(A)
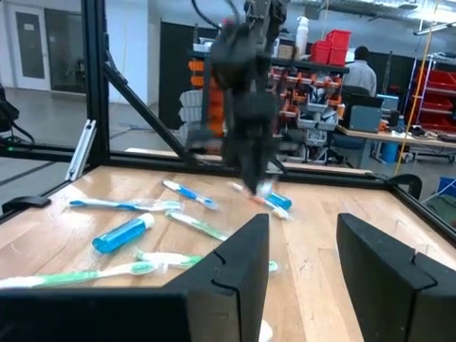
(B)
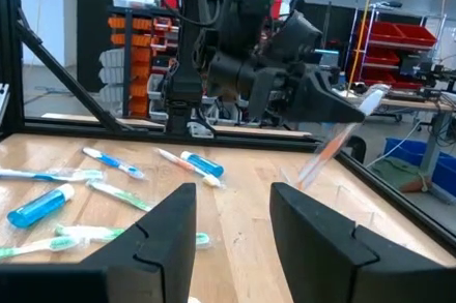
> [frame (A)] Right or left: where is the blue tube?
Left
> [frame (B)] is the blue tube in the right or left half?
Left
